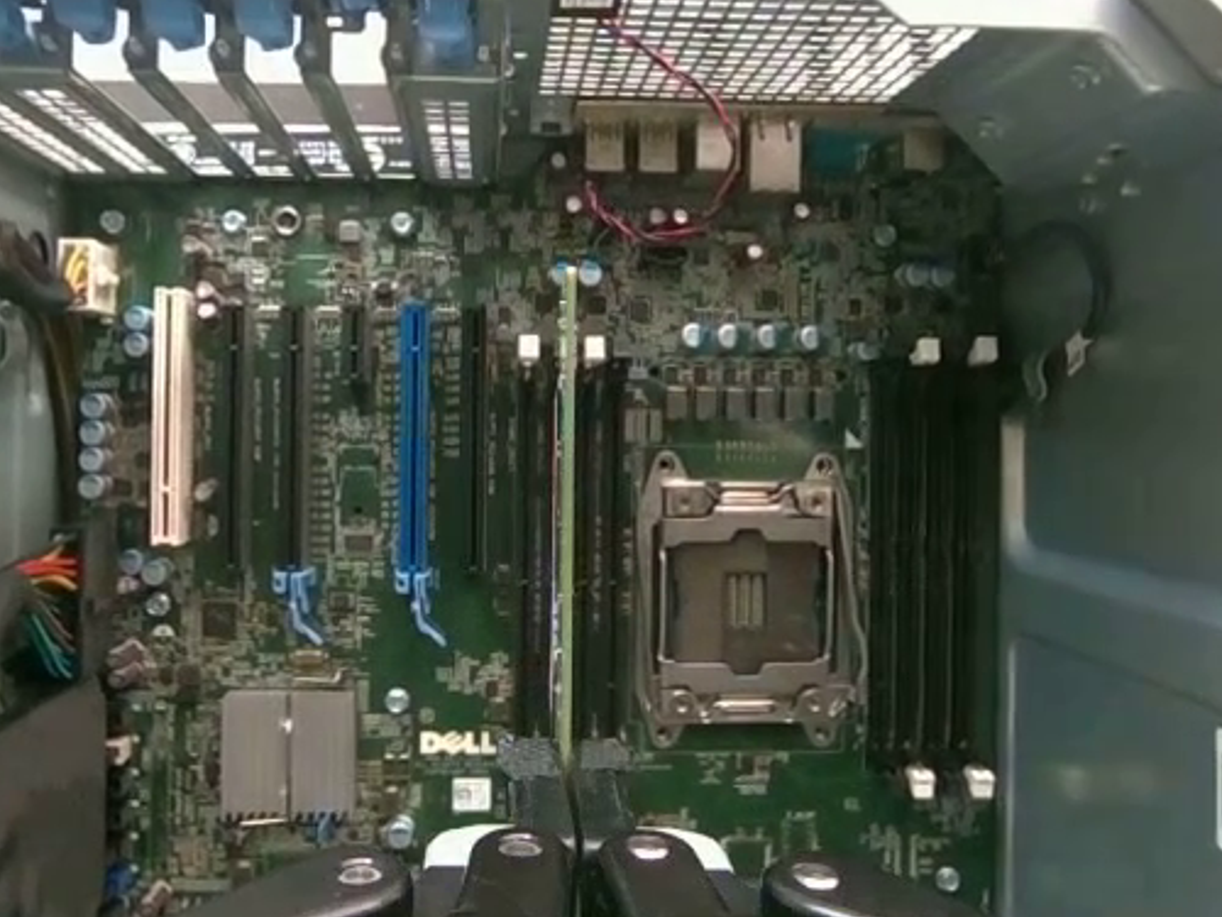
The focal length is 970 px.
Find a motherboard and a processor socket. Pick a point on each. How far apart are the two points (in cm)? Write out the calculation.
Motherboard: at (472, 470), depth ≈ 33.3 cm
Processor socket: at (749, 612), depth ≈ 33.5 cm
Difference across the image ≈ 10.8 cm
Depth difference = 33.5 − 33.3 = 0.2 cm
Distance = √(difference across the image² + depth difference²) = √(10.8² + 0.2²) = 10.8 cm
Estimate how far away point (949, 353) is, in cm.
32.9
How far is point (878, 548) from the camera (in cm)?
33.7
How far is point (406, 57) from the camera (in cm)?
22.7
